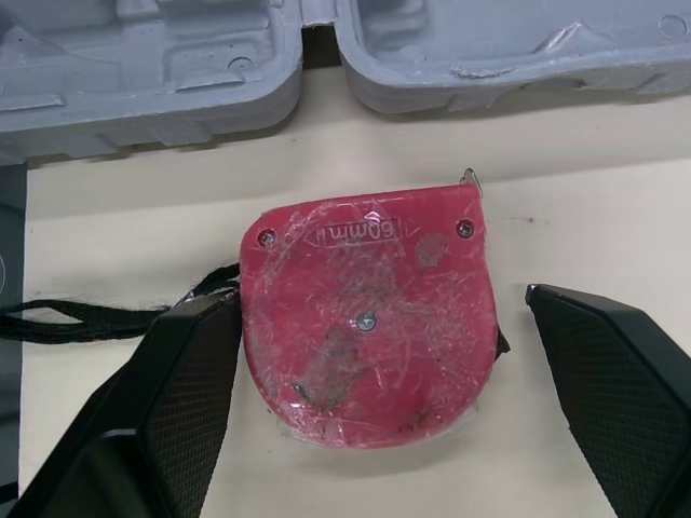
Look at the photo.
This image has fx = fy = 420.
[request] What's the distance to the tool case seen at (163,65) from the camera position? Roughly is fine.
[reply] ~11 cm.
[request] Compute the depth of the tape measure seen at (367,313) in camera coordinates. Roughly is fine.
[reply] ~9 cm.
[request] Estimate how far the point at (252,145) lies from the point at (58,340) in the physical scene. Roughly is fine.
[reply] ~7 cm.
